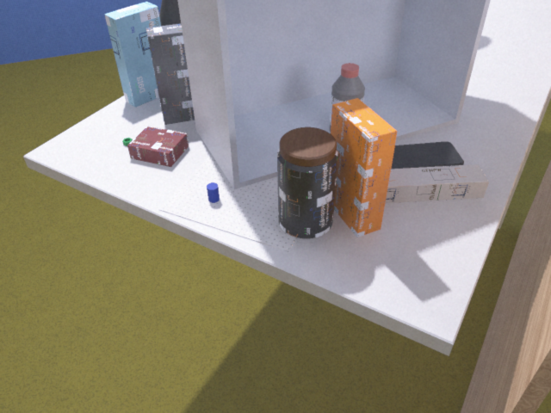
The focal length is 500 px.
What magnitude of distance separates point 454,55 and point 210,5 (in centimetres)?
47.9

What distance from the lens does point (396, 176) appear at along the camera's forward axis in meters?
0.773

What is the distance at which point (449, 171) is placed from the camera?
0.781 metres

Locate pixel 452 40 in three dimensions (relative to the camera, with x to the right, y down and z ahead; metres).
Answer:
(0.316, -0.296, 0.886)

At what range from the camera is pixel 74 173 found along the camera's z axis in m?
0.851

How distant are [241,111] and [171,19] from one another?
249mm

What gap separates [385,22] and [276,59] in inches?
9.39

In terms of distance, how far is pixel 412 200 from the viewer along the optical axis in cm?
77.6

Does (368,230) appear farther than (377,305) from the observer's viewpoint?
Yes

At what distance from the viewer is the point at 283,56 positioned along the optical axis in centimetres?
92.7

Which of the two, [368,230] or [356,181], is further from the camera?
[368,230]

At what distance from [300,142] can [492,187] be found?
1.175 feet

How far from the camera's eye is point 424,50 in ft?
3.150

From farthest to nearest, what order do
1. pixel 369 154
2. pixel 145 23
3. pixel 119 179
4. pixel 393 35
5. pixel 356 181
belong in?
1. pixel 393 35
2. pixel 145 23
3. pixel 119 179
4. pixel 356 181
5. pixel 369 154

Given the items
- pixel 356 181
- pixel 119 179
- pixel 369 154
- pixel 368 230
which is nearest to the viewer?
pixel 369 154

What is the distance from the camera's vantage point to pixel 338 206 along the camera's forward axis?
0.747 meters

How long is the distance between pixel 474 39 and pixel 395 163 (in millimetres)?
249

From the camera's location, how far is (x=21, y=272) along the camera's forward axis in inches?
76.11

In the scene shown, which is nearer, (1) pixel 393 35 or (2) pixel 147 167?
(2) pixel 147 167

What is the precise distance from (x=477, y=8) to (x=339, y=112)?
1.156 ft

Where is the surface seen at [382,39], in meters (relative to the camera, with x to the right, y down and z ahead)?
(0.216, -0.338, 1.001)

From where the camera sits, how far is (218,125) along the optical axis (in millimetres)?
781

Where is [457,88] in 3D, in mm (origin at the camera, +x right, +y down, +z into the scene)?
(334, -217, 909)
